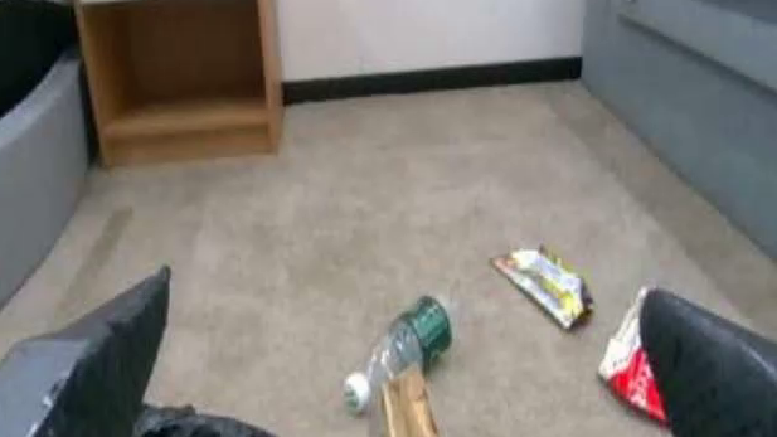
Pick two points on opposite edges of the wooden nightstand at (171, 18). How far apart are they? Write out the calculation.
Actual size ≈ 41.7 cm
Edge pixels: (78, 27), (273, 9)
Size in the image = √((273 − 78)² + (27 − 9)²) = 196 px
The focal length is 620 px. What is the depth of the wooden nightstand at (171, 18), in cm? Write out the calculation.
Depth = focal length × actual size ÷ size in the image = 620 × 41.7 ÷ 196 = 131.9 cm
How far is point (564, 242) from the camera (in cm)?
102.9
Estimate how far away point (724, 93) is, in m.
1.011
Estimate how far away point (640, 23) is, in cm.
126.3
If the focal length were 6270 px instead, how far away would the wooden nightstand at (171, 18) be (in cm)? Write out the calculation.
Depth = focal length × actual size ÷ size in the image = 6270 × 41.7 ÷ 196 = 1334.0 cm
